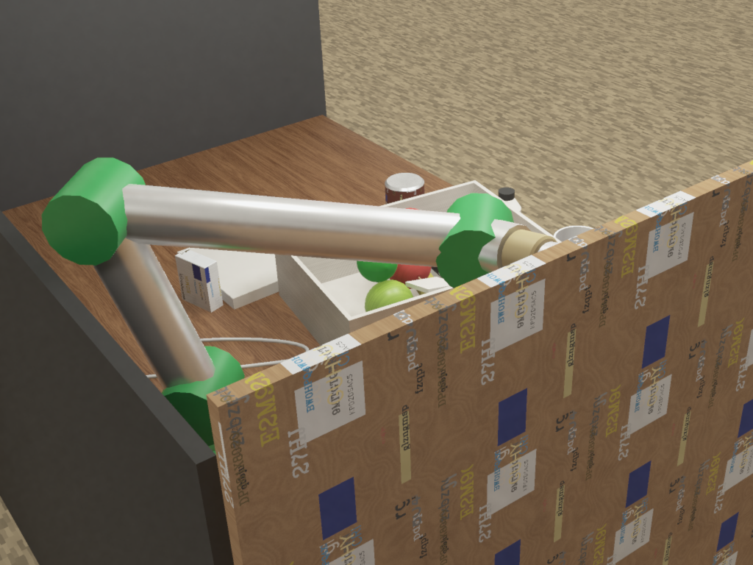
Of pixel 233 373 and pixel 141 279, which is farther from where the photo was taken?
pixel 233 373

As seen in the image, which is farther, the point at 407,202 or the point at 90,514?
the point at 407,202

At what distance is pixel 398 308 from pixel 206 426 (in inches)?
13.83

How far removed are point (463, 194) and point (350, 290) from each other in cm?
28.2

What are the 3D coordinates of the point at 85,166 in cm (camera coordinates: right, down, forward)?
(-36.0, -14.3, 126.0)

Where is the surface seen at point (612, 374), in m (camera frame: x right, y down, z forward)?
(0.257, 0.099, 1.107)

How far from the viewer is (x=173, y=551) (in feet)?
3.575

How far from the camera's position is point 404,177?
191.4cm

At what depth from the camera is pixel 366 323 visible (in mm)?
1510

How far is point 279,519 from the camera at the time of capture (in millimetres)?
891

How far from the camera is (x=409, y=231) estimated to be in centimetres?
129.5

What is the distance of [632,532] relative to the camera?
50.54 inches

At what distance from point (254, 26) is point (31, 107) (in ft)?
1.721

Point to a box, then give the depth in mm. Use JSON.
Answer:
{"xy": [199, 280], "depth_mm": 1726}

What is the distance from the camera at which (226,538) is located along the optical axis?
3.163 feet

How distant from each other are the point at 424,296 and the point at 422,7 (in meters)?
4.255

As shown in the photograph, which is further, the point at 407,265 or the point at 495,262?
the point at 407,265

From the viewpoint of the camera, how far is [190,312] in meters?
1.752
